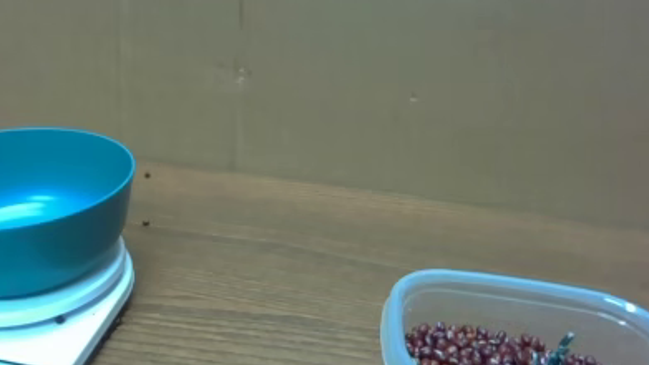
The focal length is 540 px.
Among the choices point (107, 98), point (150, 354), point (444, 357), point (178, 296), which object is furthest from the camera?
point (107, 98)

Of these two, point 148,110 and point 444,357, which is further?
point 148,110

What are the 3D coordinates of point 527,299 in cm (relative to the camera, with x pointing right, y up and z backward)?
(12.2, -7.1, -34.2)

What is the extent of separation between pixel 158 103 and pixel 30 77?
16.9 cm

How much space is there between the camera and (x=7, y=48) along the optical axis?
61.8 centimetres

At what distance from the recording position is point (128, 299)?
1.298 feet

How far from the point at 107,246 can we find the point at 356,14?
13.84 inches

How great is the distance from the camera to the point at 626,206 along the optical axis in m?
0.61

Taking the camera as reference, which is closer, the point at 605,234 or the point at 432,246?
the point at 432,246

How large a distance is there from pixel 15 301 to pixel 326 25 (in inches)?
15.73

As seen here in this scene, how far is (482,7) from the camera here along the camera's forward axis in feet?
1.80

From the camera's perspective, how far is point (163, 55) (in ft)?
1.97

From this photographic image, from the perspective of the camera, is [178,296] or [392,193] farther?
[392,193]

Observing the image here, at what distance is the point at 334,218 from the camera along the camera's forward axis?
1.837ft

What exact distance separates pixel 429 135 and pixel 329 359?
0.31 metres

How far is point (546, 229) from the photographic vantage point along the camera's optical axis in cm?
58.4

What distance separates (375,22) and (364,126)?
11.1 cm

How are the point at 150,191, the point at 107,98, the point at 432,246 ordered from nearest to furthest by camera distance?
the point at 432,246 → the point at 150,191 → the point at 107,98

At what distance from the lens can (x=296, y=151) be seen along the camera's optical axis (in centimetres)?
62.5

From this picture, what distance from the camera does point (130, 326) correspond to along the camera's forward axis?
36.9 cm

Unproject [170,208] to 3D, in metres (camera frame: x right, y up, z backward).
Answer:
(-0.159, -0.026, -0.540)

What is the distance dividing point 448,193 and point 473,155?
0.166ft

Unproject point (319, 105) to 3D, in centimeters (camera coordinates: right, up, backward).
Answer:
(-0.7, 8.5, -60.2)
